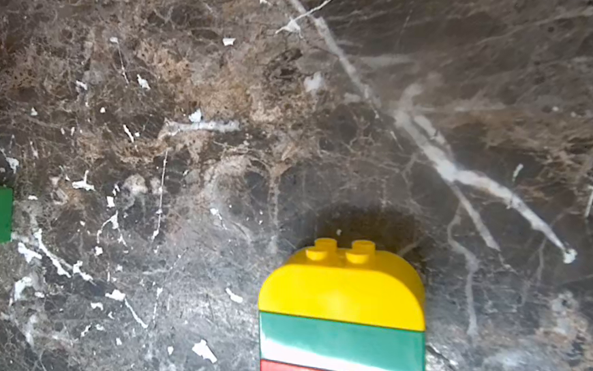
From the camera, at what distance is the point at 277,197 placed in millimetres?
219

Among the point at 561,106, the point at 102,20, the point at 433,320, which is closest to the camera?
the point at 561,106

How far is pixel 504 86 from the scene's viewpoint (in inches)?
7.48

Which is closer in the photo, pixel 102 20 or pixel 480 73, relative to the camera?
pixel 480 73

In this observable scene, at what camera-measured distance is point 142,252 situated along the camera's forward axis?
0.797 feet

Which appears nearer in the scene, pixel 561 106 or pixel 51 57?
pixel 561 106

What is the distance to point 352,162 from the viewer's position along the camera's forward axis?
20.8 cm

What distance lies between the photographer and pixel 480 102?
0.19 m

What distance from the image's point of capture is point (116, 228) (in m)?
0.25

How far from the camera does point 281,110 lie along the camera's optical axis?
0.703ft

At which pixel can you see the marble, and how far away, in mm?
(185, 249), 235 mm

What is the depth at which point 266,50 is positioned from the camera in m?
0.21

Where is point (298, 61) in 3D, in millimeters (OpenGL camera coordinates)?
(-1, 53, -210)

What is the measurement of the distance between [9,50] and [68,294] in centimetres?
14.4

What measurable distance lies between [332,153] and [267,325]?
0.245 ft

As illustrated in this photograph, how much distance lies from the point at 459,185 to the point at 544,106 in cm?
4.0

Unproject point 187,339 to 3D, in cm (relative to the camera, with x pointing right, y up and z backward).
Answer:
(-5.9, -7.5, -24.0)

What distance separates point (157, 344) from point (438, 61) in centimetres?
19.1
